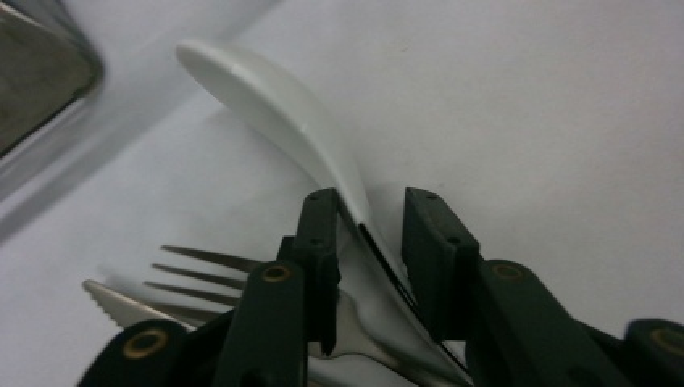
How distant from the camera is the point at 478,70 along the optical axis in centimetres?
11.2

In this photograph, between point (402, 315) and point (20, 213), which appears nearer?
point (402, 315)

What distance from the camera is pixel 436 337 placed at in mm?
75

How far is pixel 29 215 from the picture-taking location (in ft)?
0.399

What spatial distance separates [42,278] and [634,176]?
0.195 meters

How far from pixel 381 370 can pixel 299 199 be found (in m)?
0.058

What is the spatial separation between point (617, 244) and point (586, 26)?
0.224 ft

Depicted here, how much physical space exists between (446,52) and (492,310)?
0.278 ft

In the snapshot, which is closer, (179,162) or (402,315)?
(402,315)

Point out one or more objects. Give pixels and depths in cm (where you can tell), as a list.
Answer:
- serrated knife (121,302): 11.6 cm
- metal fork (216,279): 11.4 cm
- white spoon (275,105)

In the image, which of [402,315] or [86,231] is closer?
[402,315]

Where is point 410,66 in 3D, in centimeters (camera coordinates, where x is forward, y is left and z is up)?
(11.4, -2.2, 4.1)

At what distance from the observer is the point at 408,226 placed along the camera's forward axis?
0.293 feet

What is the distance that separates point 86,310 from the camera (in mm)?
117

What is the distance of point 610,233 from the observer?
4.12 inches

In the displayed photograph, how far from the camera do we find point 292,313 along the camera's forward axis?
2.22 inches

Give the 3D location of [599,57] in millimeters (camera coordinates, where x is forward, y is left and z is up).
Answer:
(109, -80, 43)

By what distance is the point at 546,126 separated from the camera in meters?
0.109
